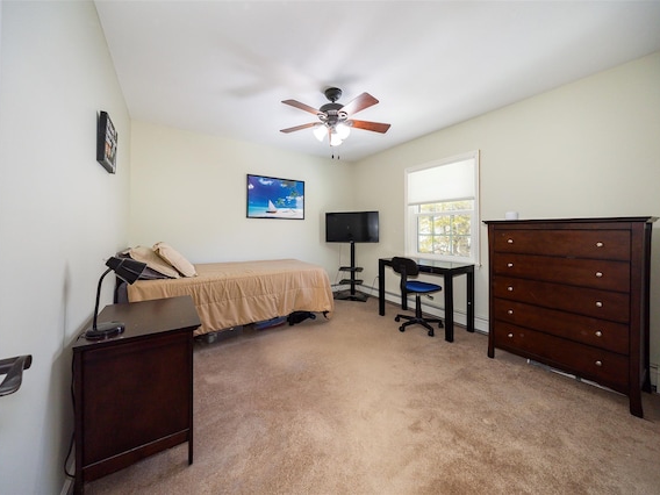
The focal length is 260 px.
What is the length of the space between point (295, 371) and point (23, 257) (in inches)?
74.8

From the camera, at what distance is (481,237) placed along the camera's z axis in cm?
322

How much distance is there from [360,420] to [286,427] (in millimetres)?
474

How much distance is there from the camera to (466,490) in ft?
4.13

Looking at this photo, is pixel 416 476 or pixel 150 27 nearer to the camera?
pixel 416 476

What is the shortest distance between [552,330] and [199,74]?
3.67 meters

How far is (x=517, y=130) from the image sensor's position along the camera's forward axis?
2853mm

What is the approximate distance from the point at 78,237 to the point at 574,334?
3295 mm

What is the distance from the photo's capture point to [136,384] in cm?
116

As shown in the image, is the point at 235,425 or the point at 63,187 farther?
the point at 235,425

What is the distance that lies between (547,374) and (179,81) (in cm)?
416

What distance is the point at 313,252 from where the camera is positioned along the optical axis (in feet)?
15.7

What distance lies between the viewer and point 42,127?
930 mm

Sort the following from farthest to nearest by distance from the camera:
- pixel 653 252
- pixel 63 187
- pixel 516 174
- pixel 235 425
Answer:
pixel 516 174 > pixel 653 252 > pixel 235 425 > pixel 63 187

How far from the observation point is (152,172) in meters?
3.38

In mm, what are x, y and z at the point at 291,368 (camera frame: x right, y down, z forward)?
(-349, 1069, 2277)

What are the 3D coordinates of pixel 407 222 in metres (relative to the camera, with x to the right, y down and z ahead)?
(1.19, -0.39, 4.11)

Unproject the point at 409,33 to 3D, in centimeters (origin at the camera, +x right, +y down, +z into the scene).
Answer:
(55, -151, 187)

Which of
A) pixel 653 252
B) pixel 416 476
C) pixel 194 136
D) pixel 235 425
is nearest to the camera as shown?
pixel 416 476

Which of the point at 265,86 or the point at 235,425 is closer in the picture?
the point at 235,425

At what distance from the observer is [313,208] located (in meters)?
4.76

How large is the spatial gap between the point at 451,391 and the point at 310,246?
3.22 meters

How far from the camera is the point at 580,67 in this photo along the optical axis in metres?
2.28
